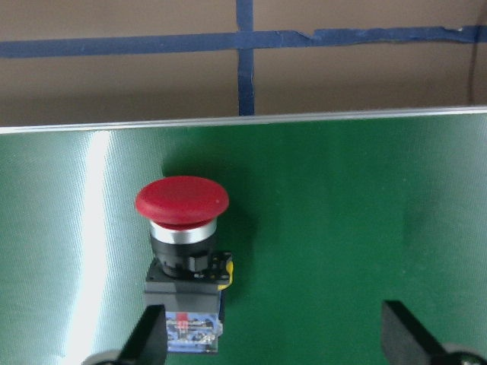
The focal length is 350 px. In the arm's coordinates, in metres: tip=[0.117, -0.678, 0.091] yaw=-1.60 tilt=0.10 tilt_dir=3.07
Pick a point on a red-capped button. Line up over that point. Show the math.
Red-capped button: at (176, 201)
Going straight down, the gripper lands at: (268, 284)
Error right in the picture ≈ -0.039 m
Error up in the picture ≈ 0.053 m
Picture right, in the arm's axes = (cos(yaw), sin(yaw)) = (cos(-1.60), sin(-1.60)) = (-0.029, -1.000)
Picture up, in the arm's axes = (-sin(yaw), cos(yaw)) = (1.000, -0.029)
Move = error right × picture right + error up × picture up = -0.039 × (-0.029, -1.000) + 0.053 × (1.000, -0.029) = (0.054, 0.037) m
New position = tip + move = (0.117, -0.678) + (0.054, 0.037) = (0.171, -0.641) m
Length of the move = √(0.054² + 0.037²) = 0.065 m
Lined up to begin with (within 0.02 m)? 0.065 ≥ 0.02, so no
